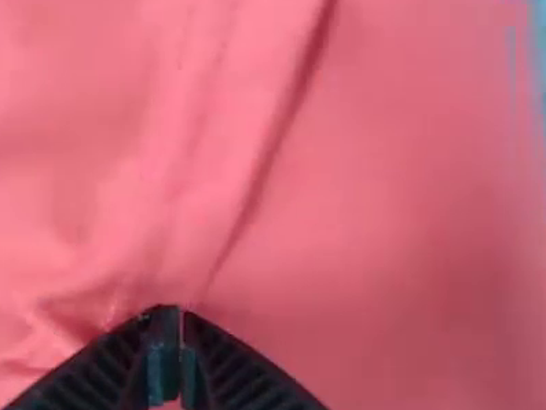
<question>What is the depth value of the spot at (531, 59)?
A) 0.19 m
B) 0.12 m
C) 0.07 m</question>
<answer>B) 0.12 m</answer>
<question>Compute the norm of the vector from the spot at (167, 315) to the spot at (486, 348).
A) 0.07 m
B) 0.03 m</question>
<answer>A) 0.07 m</answer>
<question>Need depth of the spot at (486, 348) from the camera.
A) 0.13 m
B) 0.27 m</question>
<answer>A) 0.13 m</answer>
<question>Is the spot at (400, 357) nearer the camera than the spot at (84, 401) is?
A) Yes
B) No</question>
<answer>B) No</answer>
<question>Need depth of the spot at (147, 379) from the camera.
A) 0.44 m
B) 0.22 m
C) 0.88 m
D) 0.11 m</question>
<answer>D) 0.11 m</answer>
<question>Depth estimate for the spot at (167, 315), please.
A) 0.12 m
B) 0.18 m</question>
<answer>A) 0.12 m</answer>
